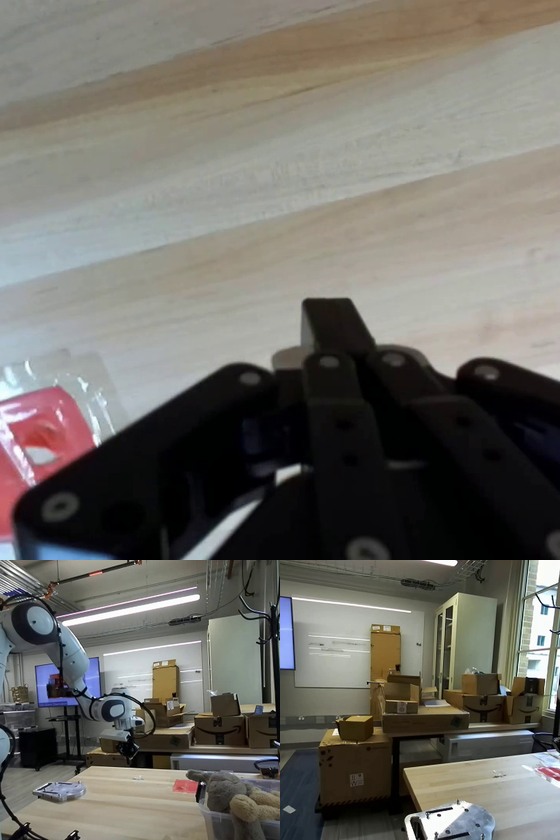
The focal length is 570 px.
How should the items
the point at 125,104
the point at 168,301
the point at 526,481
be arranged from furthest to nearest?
the point at 168,301
the point at 125,104
the point at 526,481

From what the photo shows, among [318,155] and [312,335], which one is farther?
[318,155]

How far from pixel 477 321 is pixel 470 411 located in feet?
0.961

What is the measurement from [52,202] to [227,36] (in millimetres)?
127

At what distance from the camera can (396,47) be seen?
29.1 centimetres

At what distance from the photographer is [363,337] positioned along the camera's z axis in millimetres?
144

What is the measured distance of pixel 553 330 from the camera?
1.284 ft

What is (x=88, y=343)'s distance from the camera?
0.349 meters

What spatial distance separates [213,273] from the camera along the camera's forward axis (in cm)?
33.9

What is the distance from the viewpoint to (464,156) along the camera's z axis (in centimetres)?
32.6

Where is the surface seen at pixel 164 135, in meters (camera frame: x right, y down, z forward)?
(-0.060, -0.076, 0.293)

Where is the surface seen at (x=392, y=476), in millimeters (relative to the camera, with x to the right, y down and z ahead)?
(18, 32, 95)

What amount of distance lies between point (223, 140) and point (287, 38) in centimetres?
5.9

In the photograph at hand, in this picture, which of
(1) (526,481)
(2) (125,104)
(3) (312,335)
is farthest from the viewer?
(2) (125,104)

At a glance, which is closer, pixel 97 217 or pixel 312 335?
pixel 312 335

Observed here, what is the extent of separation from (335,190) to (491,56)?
0.101 metres

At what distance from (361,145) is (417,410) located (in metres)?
0.231

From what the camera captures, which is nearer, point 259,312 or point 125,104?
point 125,104

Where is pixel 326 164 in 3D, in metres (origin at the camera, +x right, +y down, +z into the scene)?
(0.025, -0.063, 0.316)

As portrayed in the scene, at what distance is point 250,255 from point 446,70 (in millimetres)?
142

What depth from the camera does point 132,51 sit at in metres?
0.270

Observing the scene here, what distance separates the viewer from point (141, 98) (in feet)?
0.926

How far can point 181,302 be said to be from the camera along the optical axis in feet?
1.133
